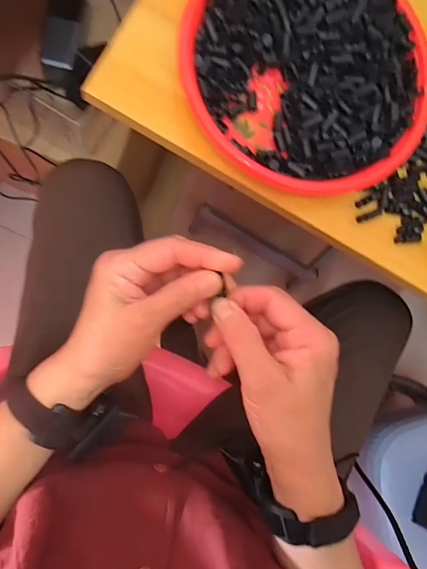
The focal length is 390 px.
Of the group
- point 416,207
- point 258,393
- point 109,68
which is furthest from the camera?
point 416,207

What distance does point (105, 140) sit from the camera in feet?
2.051

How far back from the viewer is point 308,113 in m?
0.377

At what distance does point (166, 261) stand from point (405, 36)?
1.099ft

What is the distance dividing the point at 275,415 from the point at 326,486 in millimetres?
58

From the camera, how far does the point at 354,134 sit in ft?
1.272

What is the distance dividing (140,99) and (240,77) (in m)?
0.095

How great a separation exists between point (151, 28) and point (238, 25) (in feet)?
0.265

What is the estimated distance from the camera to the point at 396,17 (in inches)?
16.13

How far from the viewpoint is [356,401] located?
48.8cm

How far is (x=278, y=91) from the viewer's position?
39.4cm

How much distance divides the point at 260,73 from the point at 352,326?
1.002 ft

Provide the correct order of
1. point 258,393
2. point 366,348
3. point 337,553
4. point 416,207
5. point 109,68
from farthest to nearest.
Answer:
point 366,348, point 416,207, point 109,68, point 337,553, point 258,393

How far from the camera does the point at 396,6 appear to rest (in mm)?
411

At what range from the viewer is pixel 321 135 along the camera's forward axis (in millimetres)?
378

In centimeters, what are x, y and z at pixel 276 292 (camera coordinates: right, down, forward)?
(4.0, 0.6, 25.8)

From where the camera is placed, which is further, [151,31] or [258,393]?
[151,31]

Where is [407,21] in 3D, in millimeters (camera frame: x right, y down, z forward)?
(180, -246, 412)

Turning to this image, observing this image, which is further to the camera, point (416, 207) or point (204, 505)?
point (416, 207)

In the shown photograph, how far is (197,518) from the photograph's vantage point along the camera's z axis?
27.8 centimetres

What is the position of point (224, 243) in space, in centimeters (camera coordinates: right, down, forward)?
(1.9, -9.1, 90.4)

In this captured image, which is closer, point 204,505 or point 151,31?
point 204,505

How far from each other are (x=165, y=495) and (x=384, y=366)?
326 millimetres
